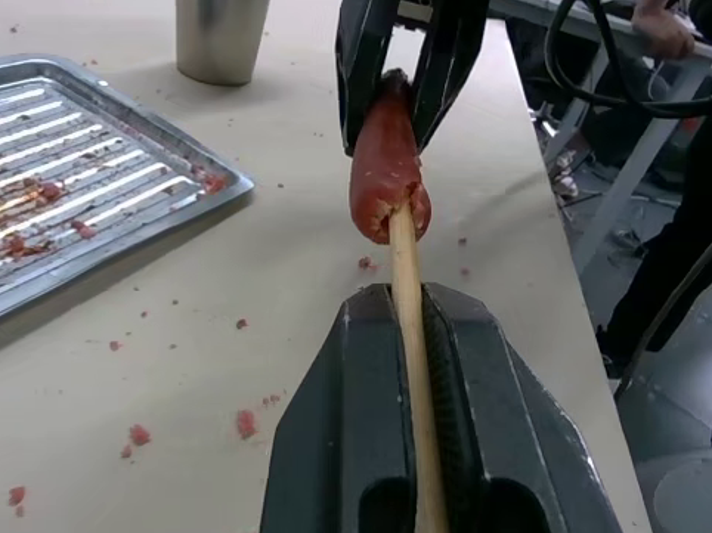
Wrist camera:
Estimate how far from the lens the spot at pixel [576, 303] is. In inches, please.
The spot at pixel [576, 303] sits about 10.7 in away.

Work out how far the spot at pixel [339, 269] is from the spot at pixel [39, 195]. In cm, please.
I get 12.4 cm.

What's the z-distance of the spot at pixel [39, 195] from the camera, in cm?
23.3 cm from the camera.

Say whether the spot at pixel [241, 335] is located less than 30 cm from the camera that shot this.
yes

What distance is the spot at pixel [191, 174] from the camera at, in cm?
The depth is 26.9 cm.

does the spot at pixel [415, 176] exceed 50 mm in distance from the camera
yes

